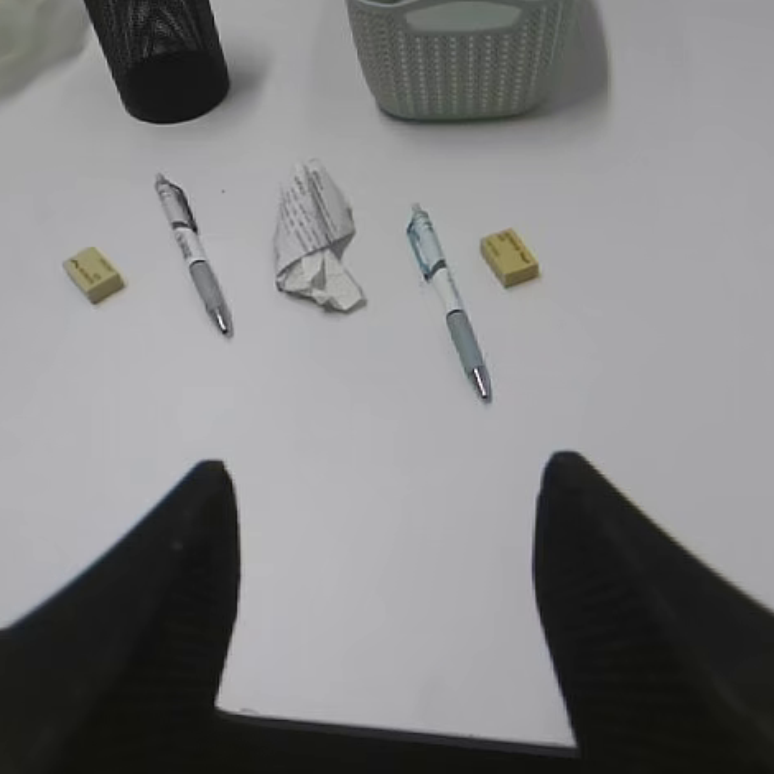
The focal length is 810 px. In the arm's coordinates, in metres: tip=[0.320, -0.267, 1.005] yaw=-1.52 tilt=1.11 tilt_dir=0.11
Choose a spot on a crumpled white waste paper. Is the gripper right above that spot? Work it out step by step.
Crumpled white waste paper: pixel (317, 237)
Where the gripper would land: below the image
Gap right in the image ≈ -0.054 m
Gap up in the image ≈ 0.271 m
Image right, in the arm's axes = (cos(yaw), sin(yaw)) = (cos(-1.52), sin(-1.52)) = (0.051, -0.999)
Image up, in the arm's axes = (-sin(yaw), cos(yaw)) = (0.999, 0.051)
Move = gap right × image right + gap up × image up = -0.054 × (0.051, -0.999) + 0.271 × (0.999, 0.051) = (0.268, 0.068) m
New position = tip + move = (0.320, -0.267) + (0.268, 0.068) = (0.588, -0.199) m
Length of the move = √(0.268² + 0.068²) = 0.276 m
Lined up (within 0.02 m)? 0.276 ≥ 0.02, so no
